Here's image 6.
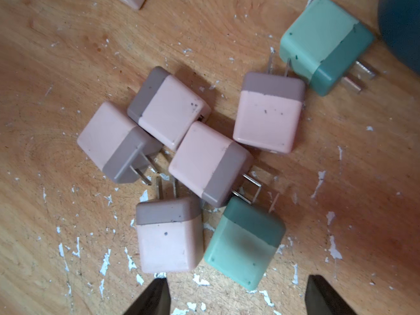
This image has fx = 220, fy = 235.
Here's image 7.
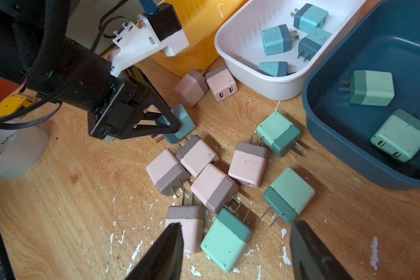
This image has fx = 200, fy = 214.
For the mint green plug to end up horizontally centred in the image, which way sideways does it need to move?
Left.
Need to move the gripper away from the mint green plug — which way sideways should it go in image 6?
Left.
